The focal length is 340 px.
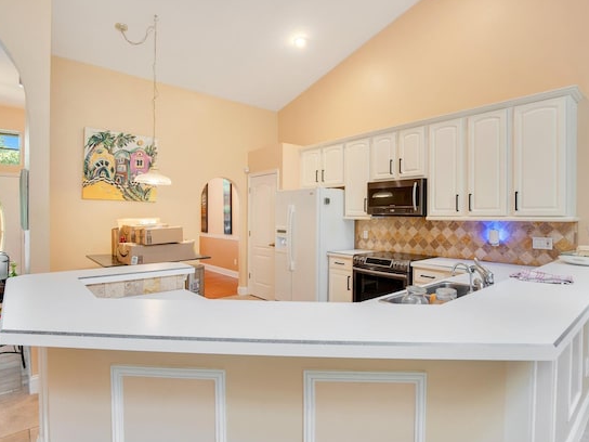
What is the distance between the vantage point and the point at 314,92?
213 inches

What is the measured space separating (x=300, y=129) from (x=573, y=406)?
15.9 ft

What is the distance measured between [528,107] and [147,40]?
4139mm

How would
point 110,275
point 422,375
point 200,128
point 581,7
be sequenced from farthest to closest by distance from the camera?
point 200,128 > point 581,7 > point 110,275 > point 422,375

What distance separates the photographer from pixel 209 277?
7.51 meters

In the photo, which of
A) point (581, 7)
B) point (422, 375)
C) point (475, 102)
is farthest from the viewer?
point (475, 102)

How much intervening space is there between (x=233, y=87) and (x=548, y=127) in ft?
13.5

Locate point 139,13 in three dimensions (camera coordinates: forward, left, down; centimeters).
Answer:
(363, 165, -221)

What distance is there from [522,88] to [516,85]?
66mm

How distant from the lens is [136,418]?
1313 mm

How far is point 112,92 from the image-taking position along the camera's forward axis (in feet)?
14.7

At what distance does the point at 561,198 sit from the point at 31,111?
4.22m

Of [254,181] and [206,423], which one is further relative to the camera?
[254,181]

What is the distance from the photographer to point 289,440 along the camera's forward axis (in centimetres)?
125

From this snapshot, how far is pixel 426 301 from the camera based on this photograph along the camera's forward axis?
1.96m

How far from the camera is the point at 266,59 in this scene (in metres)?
4.64

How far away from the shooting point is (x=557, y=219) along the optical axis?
2787mm

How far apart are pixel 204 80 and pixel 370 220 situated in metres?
3.15

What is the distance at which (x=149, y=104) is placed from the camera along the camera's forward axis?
4796 mm

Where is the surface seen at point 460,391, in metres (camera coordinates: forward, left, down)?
(1.21, -0.60, 0.61)

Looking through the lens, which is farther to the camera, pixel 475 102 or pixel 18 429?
pixel 475 102

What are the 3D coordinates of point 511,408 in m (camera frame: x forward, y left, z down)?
(1.23, -0.80, 0.69)

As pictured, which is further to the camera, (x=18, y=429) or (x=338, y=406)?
(x=18, y=429)
